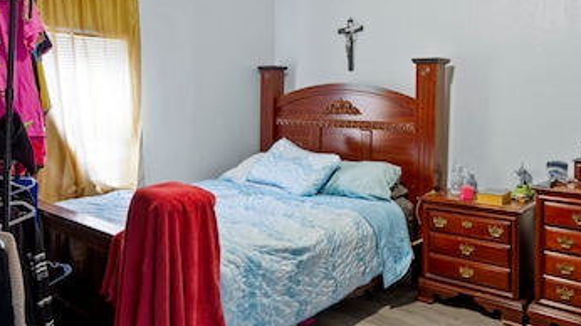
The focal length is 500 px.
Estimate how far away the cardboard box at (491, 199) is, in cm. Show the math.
Edges: (476, 198), (511, 198)
Actual size ≈ 21.7 cm
Size in the image = 511 - 476 = 35 px
Depth = focal length * actual size / size in the image = 500 * 21.7 / 35 = 310.0 cm
